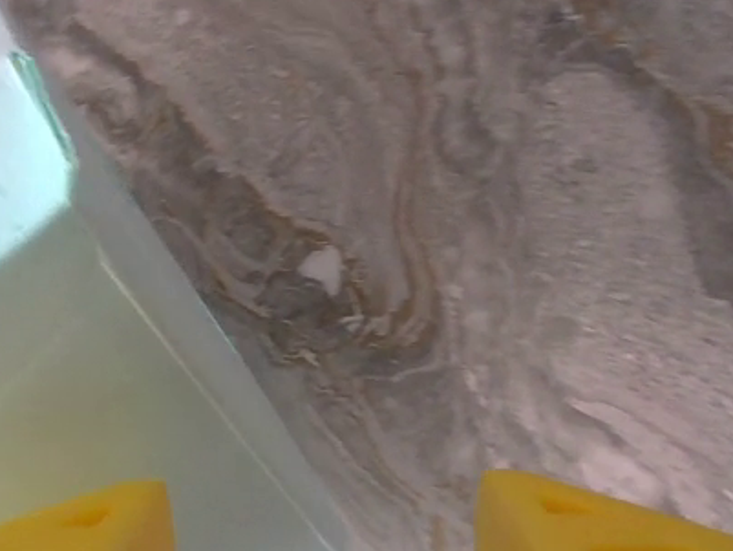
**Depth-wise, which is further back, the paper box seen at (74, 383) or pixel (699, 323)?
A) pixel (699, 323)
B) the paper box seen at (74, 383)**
A

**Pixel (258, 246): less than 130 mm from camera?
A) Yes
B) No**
B

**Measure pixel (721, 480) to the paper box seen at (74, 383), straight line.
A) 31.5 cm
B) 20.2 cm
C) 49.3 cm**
B

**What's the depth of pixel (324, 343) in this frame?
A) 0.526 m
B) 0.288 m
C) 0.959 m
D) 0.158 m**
B

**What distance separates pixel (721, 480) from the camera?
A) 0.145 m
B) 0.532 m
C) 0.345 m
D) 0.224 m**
D

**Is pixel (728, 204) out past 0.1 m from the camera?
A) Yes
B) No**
A

